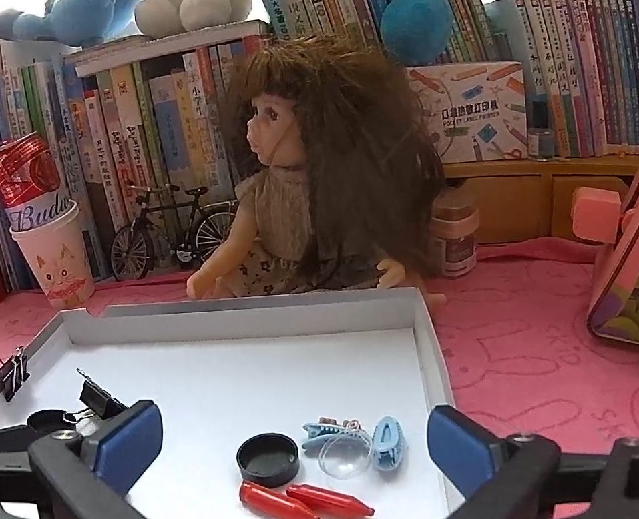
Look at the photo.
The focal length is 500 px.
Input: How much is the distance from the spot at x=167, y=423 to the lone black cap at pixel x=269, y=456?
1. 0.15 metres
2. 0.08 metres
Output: 2.
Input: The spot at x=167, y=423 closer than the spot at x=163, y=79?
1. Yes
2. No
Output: 1.
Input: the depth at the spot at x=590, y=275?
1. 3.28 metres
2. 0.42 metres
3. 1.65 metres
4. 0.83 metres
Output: 2.
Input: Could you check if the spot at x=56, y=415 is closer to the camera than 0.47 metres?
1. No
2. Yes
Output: 2.
